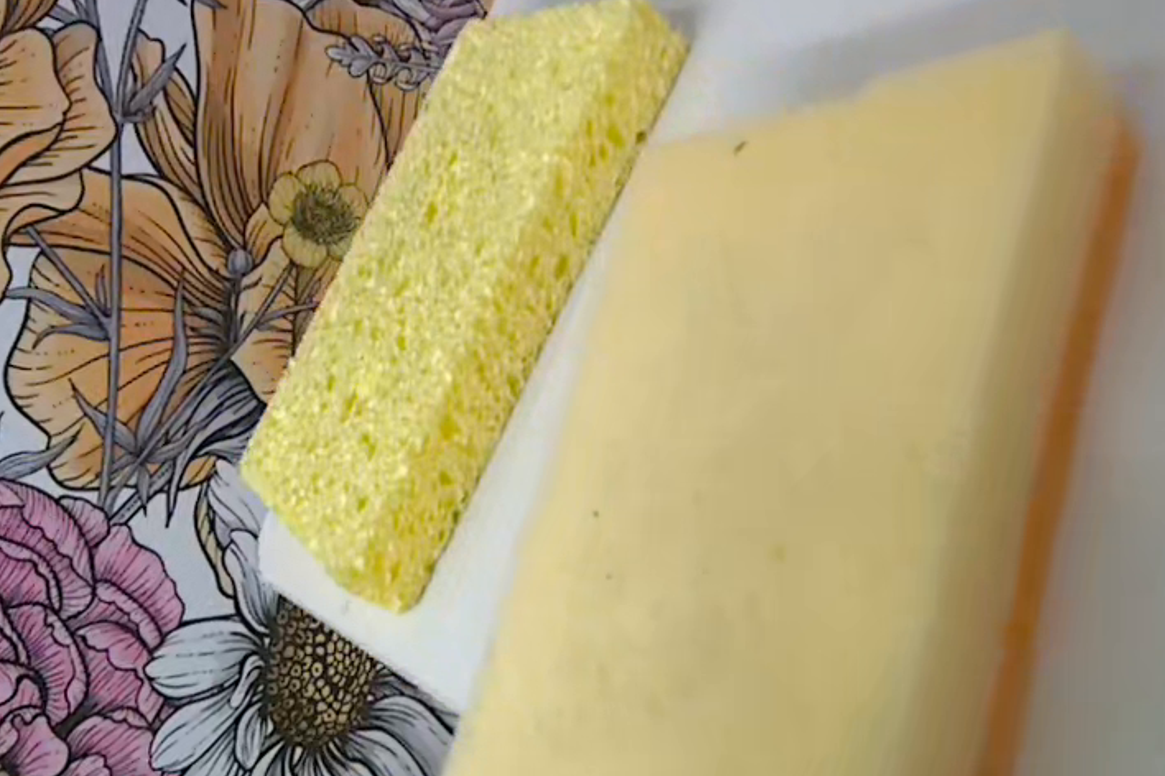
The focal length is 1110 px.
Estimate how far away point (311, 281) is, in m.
0.653
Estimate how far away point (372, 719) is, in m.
0.708
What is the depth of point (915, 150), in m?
0.146
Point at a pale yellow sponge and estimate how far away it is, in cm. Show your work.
Position in the image: (418, 351)
Endpoints: (316, 557), (592, 4)
Size in the image = √((592 - 316)² + (557 - 4)²) = 618 px
Real size ≈ 11.9 cm
Depth = focal length · real size / size in the image = 1110 · 11.9 / 618 = 21.4 cm
